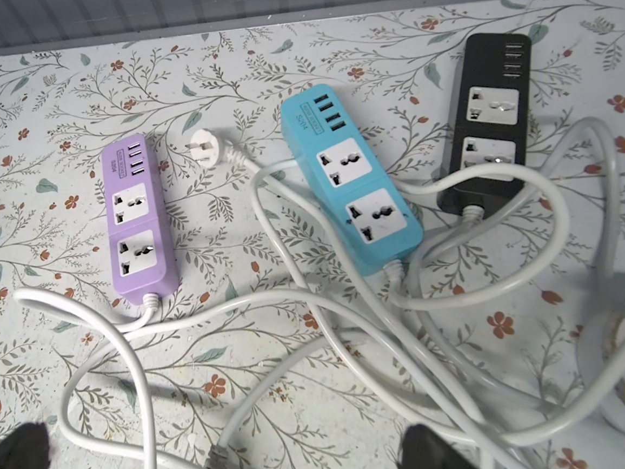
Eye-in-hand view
Q: Need depth of pixel x=27, y=398 from the camera.
A. 26.4cm
B. 17.3cm
A: A. 26.4cm
Q: Please tell me the depth of pixel x=293, y=229 as seen from the camera.
A. 15.4cm
B. 3.4cm
C. 32.8cm
D. 7.2cm
A: C. 32.8cm
Q: Using depth, how far is pixel x=554, y=271 from pixel x=293, y=229?
A. 19.1cm
B. 40.5cm
C. 182.2cm
D. 85.9cm
A: A. 19.1cm
